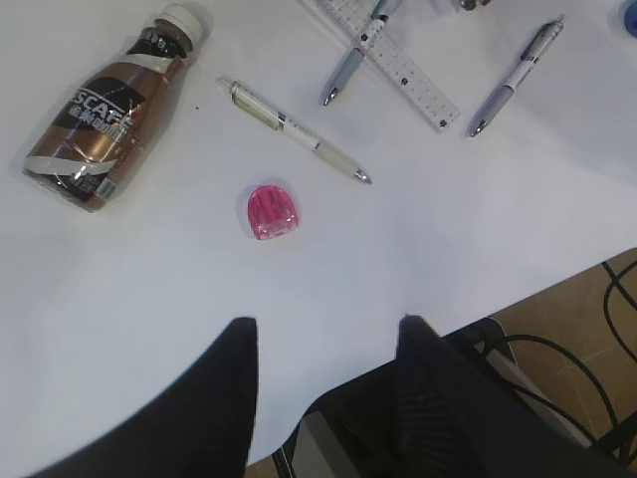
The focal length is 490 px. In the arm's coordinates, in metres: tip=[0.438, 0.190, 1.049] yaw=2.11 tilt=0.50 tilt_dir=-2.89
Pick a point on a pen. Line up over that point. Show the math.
Pen: pixel (253, 104)
Where the gripper would land: (270, 297)
Error right in the picture ~ -0.017 m
Error up in the picture ~ 0.156 m
Picture right, in the arm's axes = (cos(yaw), sin(yaw)) = (cos(2.11), sin(2.11)) = (-0.513, 0.858)
Picture up, in the arm's axes = (-sin(yaw), cos(yaw)) = (-0.858, -0.513)
Move = error right * picture right + error up * picture up = -0.017 * (-0.513, 0.858) + 0.156 * (-0.858, -0.513) = (-0.125, -0.095) m
Target = tip + move = (0.438, 0.190) + (-0.125, -0.095) = (0.313, 0.095) m
Distance to move = sqrt((-0.125)**2 + (-0.095)**2) = 0.157 m
Lined up to begin with (within 0.02 m)? 0.157 >= 0.02, so no
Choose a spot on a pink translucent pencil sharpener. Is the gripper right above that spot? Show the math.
Pink translucent pencil sharpener: pixel (273, 216)
Where the gripper would land: (270, 297)
Error right in the picture ~ 0.001 m
Error up in the picture ~ 0.064 m
Picture right, in the arm's axes = (cos(yaw), sin(yaw)) = (cos(2.11), sin(2.11)) = (-0.513, 0.858)
Picture up, in the arm's axes = (-sin(yaw), cos(yaw)) = (-0.858, -0.513)
Move = error right * picture right + error up * picture up = 0.001 * (-0.513, 0.858) + 0.064 * (-0.858, -0.513) = (-0.055, -0.032) m
Target = tip + move = (0.438, 0.190) + (-0.055, -0.032) = (0.383, 0.158) m
Distance to move = sqrt((-0.055)**2 + (-0.032)**2) = 0.064 m
Lined up (within 0.02 m)? 0.064 >= 0.02, so no
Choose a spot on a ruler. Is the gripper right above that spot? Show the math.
Ruler: pixel (379, 49)
Where the gripper would land: (270, 297)
Error right in the picture ~ 0.089 m
Error up in the picture ~ 0.211 m
Picture right, in the arm's axes = (cos(yaw), sin(yaw)) = (cos(2.11), sin(2.11)) = (-0.513, 0.858)
Picture up, in the arm's axes = (-sin(yaw), cos(yaw)) = (-0.858, -0.513)
Move = error right * picture right + error up * picture up = 0.089 * (-0.513, 0.858) + 0.211 * (-0.858, -0.513) = (-0.227, -0.032) m
Target = tip + move = (0.438, 0.190) + (-0.227, -0.032) = (0.211, 0.158) m
Distance to move = sqrt((-0.227)**2 + (-0.032)**2) = 0.229 m
Lined up (within 0.02 m)? 0.229 >= 0.02, so no
